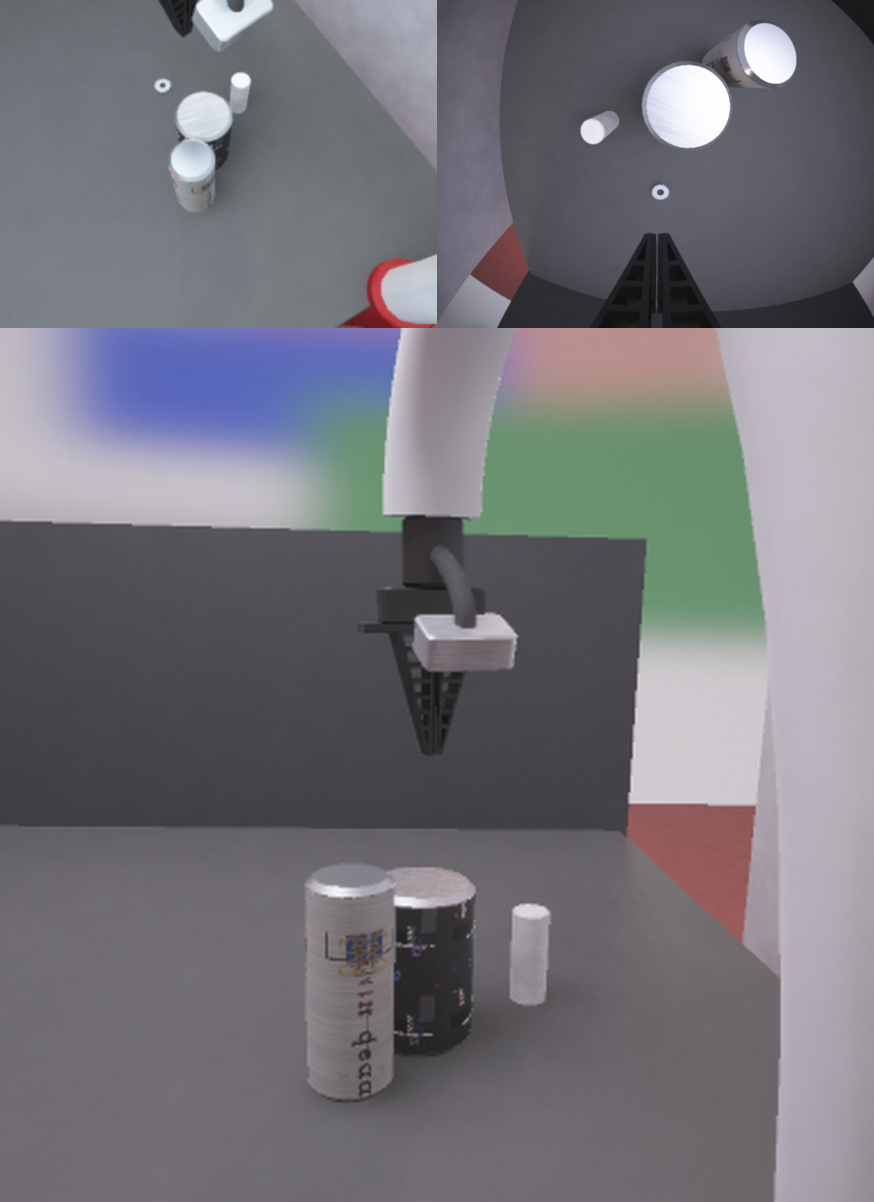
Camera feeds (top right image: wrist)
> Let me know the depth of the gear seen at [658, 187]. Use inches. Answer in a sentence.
The depth of the gear seen at [658, 187] is 11.2 inches.
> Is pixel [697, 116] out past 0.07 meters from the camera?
Yes.
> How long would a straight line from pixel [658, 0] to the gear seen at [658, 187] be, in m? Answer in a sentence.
Measured point to point, pixel [658, 0] and the gear seen at [658, 187] are 0.270 meters apart.
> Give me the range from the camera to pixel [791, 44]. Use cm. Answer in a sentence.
Pixel [791, 44] has a depth from the camera of 9.5 centimeters.
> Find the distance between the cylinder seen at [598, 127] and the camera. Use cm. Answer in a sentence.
Seen from the camera, the cylinder seen at [598, 127] lies at a depth of 18.9 centimeters.
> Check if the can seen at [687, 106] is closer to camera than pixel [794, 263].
Yes.
